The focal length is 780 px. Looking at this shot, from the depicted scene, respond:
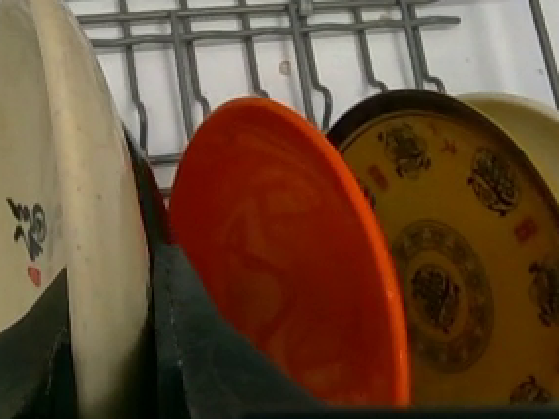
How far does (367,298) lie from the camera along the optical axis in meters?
0.219

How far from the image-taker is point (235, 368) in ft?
0.294

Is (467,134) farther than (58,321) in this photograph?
Yes

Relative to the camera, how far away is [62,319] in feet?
0.342

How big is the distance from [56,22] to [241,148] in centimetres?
14.9

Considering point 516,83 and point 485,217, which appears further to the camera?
point 516,83

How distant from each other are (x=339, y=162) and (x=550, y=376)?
9.7 cm

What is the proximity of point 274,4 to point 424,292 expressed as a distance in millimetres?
151

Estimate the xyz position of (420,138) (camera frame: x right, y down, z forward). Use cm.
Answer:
(4.9, -2.6, 28.7)

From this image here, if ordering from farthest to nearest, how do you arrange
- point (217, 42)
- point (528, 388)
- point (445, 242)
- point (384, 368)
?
point (217, 42) > point (445, 242) > point (528, 388) > point (384, 368)

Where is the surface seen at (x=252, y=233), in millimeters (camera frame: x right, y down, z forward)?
(-10, 8, 280)

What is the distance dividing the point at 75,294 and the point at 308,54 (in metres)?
0.283

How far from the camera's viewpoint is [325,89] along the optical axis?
0.361 meters

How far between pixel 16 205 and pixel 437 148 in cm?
14.8

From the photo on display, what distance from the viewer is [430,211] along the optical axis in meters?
0.293

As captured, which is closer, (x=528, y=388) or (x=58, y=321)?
(x=58, y=321)

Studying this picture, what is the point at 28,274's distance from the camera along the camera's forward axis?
210 millimetres

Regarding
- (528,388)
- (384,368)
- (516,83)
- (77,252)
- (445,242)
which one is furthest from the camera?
(516,83)

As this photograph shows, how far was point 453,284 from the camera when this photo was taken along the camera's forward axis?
0.287 meters

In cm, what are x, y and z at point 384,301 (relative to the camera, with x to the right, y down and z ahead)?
(2.6, 2.4, 20.9)

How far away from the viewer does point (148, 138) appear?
1.114ft

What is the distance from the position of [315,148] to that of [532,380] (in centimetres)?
10.4

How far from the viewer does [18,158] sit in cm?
20.0
